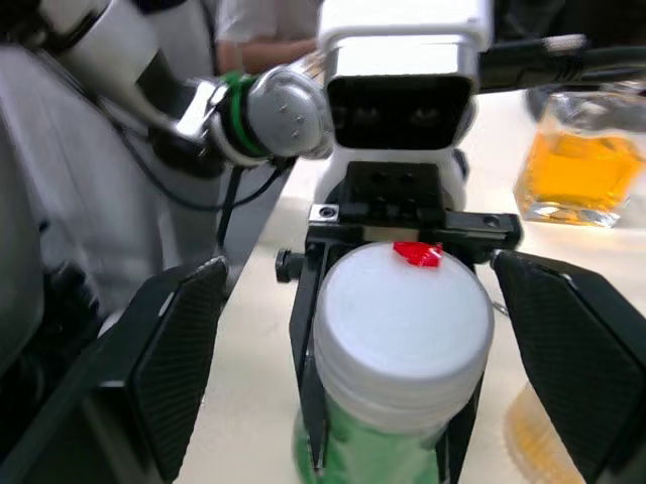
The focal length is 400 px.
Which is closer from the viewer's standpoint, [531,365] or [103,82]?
[531,365]

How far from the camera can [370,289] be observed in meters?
0.097

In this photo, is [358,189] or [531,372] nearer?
[531,372]

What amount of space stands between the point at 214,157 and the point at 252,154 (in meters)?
0.036

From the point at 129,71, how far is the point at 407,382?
278 millimetres

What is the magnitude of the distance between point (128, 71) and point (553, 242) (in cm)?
40.0

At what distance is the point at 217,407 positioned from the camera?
0.859 feet

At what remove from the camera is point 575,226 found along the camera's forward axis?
40.7 cm

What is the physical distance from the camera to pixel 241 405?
0.263 m

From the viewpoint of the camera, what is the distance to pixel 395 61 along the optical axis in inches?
4.03

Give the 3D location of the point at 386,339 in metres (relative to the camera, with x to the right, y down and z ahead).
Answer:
(0.014, 0.022, 0.088)

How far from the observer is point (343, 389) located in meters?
0.092

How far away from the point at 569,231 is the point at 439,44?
37.6cm

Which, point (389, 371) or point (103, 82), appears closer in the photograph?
point (389, 371)

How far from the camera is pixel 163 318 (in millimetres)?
66

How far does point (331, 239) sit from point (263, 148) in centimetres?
16.6

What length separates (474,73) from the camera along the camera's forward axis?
103 mm

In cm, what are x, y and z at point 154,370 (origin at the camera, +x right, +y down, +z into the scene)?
(-2.6, 2.1, 6.2)

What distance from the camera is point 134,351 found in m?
0.060

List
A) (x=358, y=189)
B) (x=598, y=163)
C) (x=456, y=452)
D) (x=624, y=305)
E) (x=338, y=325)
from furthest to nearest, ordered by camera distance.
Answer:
(x=598, y=163) → (x=358, y=189) → (x=456, y=452) → (x=338, y=325) → (x=624, y=305)

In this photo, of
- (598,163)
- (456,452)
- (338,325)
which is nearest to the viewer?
(338,325)

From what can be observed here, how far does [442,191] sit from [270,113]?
15.4 cm

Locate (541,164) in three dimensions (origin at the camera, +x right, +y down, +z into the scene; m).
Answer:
(0.212, -0.073, 0.379)
